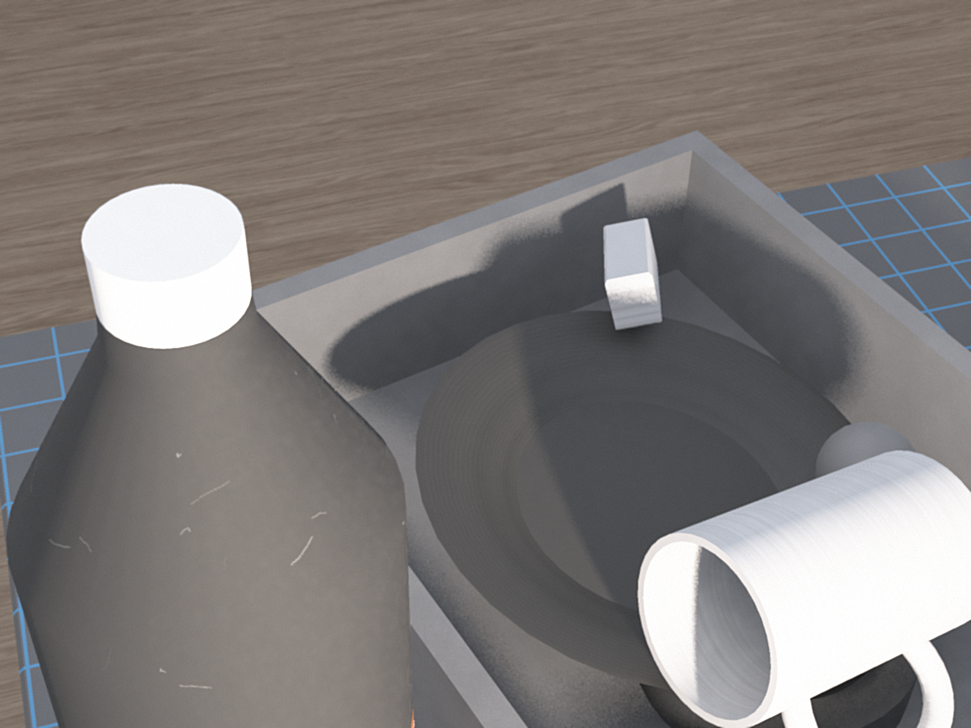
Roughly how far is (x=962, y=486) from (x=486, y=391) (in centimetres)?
18.9

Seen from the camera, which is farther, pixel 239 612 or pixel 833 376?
pixel 833 376

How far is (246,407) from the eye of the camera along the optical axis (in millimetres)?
302

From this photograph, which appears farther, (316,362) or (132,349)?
(316,362)

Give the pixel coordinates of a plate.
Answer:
(602, 465)

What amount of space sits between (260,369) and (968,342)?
51.1cm

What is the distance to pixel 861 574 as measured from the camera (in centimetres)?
49.1

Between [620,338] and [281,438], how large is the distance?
1.182 ft

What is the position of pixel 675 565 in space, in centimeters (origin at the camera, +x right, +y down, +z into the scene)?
(6.5, 6.8, 52.3)

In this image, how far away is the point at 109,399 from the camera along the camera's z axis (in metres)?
0.300

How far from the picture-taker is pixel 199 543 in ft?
0.997

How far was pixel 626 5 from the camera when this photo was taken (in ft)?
8.826

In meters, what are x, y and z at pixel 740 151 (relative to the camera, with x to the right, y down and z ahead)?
(0.394, -0.328, 2.371)

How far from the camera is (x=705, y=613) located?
535mm

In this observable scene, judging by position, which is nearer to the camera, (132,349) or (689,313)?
(132,349)

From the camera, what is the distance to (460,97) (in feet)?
8.106

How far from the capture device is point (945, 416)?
2.060ft

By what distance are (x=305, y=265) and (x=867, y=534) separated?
170.8cm
